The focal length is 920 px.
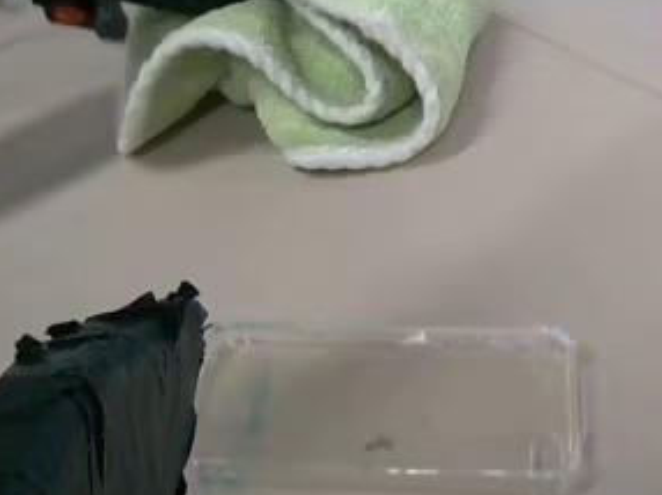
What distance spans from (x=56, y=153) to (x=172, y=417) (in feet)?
1.156

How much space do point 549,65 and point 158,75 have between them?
0.177 meters

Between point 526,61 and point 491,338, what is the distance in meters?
0.183

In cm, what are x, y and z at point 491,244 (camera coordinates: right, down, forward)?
(5.9, -0.1, 33.2)

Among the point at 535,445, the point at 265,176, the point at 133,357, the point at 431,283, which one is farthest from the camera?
the point at 265,176

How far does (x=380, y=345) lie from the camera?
301 millimetres

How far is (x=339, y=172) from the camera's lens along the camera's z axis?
1.254ft

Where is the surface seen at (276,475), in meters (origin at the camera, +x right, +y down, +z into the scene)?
(-0.016, 0.067, 0.270)

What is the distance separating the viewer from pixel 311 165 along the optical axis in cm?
37.7

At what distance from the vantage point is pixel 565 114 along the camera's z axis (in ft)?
1.277

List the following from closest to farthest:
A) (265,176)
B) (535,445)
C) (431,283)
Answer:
(535,445) < (431,283) < (265,176)

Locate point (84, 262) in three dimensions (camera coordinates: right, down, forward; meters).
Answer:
(-0.094, 0.006, 0.362)

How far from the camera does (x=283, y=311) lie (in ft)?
1.061

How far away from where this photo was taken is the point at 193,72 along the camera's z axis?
1.301 ft

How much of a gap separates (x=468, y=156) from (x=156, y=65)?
133mm

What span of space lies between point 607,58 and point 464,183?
0.375ft

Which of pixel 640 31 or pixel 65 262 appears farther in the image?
pixel 640 31

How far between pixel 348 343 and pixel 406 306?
0.025 metres

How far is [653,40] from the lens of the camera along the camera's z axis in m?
0.428

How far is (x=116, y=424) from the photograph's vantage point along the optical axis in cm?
7.8

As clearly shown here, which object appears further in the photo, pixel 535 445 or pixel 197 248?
pixel 197 248

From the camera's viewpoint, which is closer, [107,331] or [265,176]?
[107,331]

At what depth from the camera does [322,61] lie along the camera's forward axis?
1.221ft
